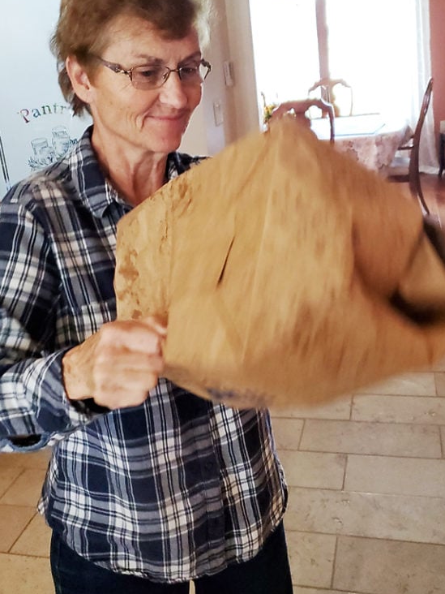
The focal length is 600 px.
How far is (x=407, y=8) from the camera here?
19.1 feet

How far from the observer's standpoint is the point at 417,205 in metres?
0.42

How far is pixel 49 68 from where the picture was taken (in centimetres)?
209

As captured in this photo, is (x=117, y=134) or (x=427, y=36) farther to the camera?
(x=427, y=36)

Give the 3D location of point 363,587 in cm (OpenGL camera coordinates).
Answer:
(37, -77, -168)

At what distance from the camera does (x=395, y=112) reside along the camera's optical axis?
6182mm

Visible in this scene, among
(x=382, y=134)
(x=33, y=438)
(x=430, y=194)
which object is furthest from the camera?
(x=430, y=194)

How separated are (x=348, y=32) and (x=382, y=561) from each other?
222 inches

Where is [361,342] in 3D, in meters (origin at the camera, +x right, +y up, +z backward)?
(0.08, -0.03, -0.37)

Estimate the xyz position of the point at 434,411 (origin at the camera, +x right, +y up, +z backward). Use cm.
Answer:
(81, -43, -236)

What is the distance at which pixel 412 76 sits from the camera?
601 cm

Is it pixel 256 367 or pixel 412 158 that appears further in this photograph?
pixel 412 158

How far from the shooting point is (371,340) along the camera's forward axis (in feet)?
1.22

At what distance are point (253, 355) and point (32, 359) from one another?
342mm

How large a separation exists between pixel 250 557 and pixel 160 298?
21.9 inches

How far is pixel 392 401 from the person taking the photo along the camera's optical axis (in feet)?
8.10

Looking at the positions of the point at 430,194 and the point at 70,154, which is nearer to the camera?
the point at 70,154

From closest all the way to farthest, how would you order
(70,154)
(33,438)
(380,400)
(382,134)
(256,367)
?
(256,367) → (33,438) → (70,154) → (380,400) → (382,134)

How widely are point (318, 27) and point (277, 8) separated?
0.47 m

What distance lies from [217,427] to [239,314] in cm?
47

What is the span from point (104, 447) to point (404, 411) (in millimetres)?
1829

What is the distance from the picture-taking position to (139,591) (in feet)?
2.81

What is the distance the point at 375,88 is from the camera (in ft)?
20.5
